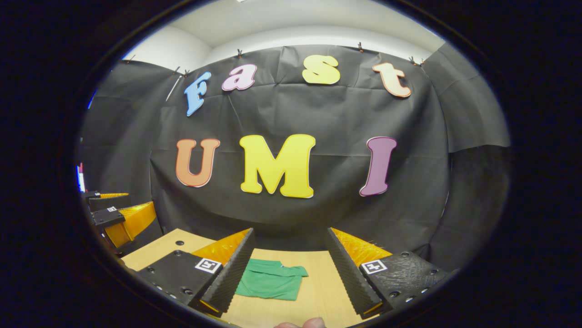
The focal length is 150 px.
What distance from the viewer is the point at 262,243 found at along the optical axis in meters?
0.676

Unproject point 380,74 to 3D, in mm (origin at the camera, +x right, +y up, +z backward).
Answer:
(543, 650, -581)

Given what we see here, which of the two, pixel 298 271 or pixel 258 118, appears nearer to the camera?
pixel 298 271

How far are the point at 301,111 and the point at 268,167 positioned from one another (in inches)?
13.94

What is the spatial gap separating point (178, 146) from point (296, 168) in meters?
0.765

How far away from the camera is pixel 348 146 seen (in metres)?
0.631

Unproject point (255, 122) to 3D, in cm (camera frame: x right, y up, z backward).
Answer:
(-18.6, 26.1, -69.0)

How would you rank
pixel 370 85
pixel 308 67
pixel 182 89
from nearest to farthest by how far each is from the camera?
pixel 370 85 < pixel 308 67 < pixel 182 89

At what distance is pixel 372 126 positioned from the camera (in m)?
0.618

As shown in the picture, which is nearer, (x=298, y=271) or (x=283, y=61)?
(x=298, y=271)

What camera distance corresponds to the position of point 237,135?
698mm

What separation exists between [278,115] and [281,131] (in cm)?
10.2

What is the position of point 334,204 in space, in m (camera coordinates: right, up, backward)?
(0.198, -0.192, -0.635)

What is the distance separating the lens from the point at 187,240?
561 mm

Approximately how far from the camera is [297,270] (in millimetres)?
479

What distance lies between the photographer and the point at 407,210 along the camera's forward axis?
21.86 inches

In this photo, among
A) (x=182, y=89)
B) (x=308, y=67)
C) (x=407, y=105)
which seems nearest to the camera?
(x=407, y=105)

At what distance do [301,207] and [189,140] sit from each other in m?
0.784

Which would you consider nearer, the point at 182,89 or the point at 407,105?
the point at 407,105

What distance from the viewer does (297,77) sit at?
687mm

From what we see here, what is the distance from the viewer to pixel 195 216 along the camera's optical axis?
0.698 metres

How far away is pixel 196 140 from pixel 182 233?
25.79 inches

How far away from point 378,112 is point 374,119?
57mm
